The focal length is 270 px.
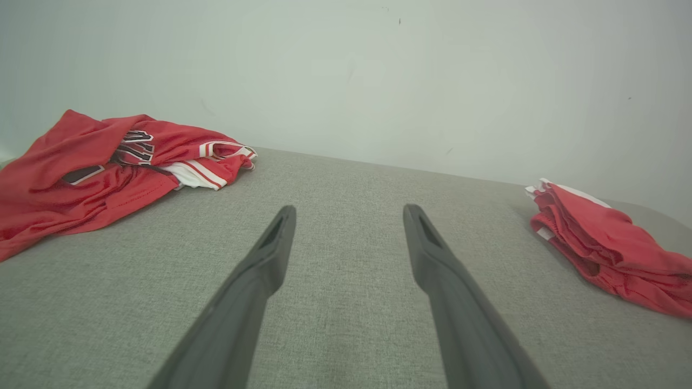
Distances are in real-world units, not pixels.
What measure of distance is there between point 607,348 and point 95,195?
0.50m

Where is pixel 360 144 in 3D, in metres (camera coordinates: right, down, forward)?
(0.034, -0.148, 0.625)

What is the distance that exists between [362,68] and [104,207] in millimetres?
500

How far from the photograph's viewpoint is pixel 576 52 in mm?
522

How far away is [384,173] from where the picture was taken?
1.410ft

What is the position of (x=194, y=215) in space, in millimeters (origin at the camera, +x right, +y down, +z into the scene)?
(-161, 10, 275)

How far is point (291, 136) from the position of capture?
618 mm

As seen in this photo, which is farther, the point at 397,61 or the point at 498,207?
the point at 397,61

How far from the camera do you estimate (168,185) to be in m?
0.29

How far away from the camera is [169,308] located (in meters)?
0.19

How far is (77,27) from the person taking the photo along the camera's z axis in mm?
507

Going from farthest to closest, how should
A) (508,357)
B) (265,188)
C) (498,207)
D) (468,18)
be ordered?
(468,18)
(498,207)
(265,188)
(508,357)

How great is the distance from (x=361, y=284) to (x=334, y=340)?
0.05 meters

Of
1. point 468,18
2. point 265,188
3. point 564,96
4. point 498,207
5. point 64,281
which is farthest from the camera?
point 564,96

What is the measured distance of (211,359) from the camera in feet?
0.18

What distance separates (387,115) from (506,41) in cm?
28.0

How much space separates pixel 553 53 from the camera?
0.53 m

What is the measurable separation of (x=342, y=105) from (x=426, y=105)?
187mm

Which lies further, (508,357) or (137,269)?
(137,269)

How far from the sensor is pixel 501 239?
30.6cm

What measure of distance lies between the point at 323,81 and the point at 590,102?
606 mm

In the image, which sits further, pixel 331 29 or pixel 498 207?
pixel 331 29

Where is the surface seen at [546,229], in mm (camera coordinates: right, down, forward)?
(253, 29, 323)
